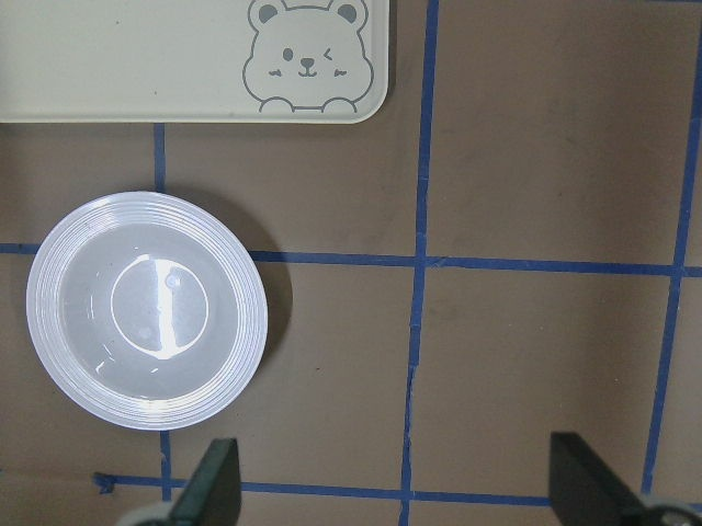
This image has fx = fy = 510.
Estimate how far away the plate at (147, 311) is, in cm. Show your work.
Physical size ~ 22.2 cm
Edges: (26, 310), (267, 310)
Size in the image = 267 - 26 = 241 px
Depth = focal length * physical size / size in the image = 510 * 22.2 / 241 = 47.0 cm
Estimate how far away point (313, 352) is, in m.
0.497
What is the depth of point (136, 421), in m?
0.483
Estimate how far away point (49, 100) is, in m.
0.466
